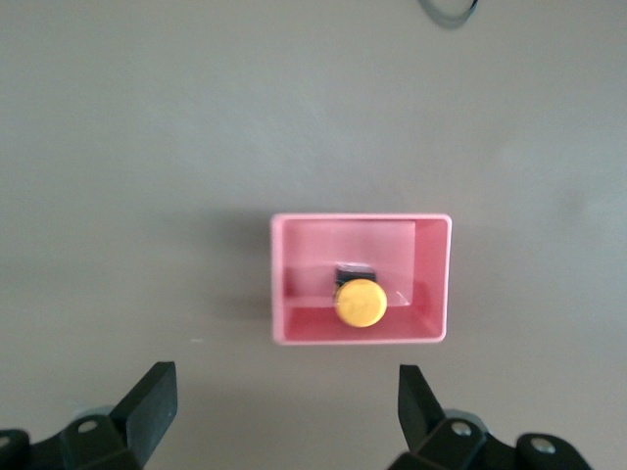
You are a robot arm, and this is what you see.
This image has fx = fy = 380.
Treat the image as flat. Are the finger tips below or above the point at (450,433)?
above

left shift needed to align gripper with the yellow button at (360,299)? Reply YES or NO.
NO

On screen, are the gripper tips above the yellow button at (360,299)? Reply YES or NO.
NO

